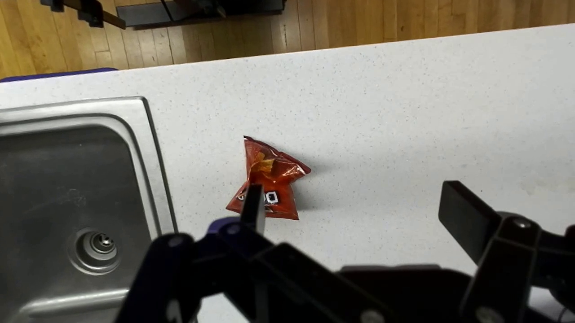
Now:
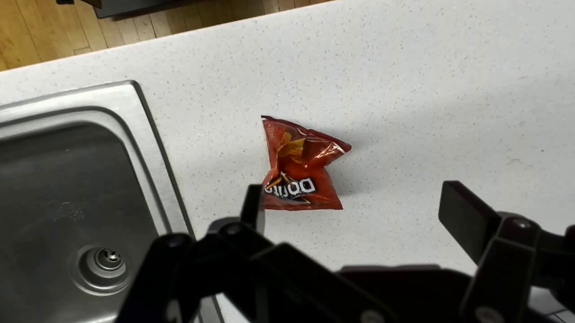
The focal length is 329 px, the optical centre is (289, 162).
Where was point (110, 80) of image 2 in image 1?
[124, 94]
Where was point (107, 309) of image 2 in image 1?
[95, 287]
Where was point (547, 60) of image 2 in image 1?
[487, 115]
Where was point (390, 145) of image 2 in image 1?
[349, 171]
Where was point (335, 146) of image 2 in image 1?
[298, 168]
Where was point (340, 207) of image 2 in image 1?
[297, 218]
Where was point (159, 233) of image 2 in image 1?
[148, 224]
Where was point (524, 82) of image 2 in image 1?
[467, 132]
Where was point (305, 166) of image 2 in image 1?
[274, 181]
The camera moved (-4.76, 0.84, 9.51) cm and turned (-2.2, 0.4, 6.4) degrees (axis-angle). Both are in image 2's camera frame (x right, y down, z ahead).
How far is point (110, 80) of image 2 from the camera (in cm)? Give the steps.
Match in image 1: (124, 94)
Lens distortion: small
Without the rotation = (124, 94) rotated by (2.2, -0.4, -6.4) degrees = (112, 100)
Parallax in y = 100 - 80 = 20 px
Pixels from centre = 100 - 162 = -62 px
Depth = (focal length * move down - pixels from centre * move ahead) / parallax = (329 * 0.84 - (-62) * 9.51) / 20 = (276.36 - (-589.62)) / 20 = 865.98 / 20 = 43.3 cm
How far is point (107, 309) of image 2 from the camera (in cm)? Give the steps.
Match in image 1: (95, 287)
Lens distortion: small
Without the rotation = (95, 287) rotated by (2.2, -0.4, -6.4) degrees = (109, 294)
Parallax in y = 294 - 309 = -15 px
Pixels from centre = 294 - 162 = 132 px
Depth = (focal length * move down - pixels from centre * move ahead) / parallax = (329 * 0.84 - 132 * 9.51) / (-15) = (276.36 - 1255.32) / (-15) = -978.96 / (-15) = 65.3 cm
